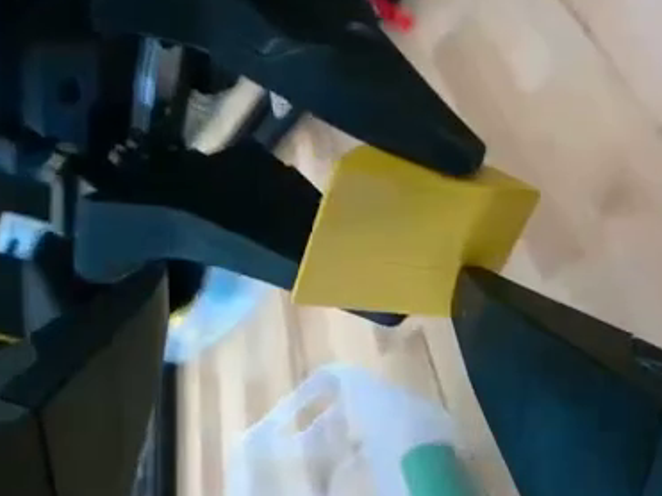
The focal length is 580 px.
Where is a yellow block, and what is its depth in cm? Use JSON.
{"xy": [411, 223], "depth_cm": 10.3}
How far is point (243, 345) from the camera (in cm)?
54.8
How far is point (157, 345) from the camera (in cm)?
9.8
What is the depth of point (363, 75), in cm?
10.4
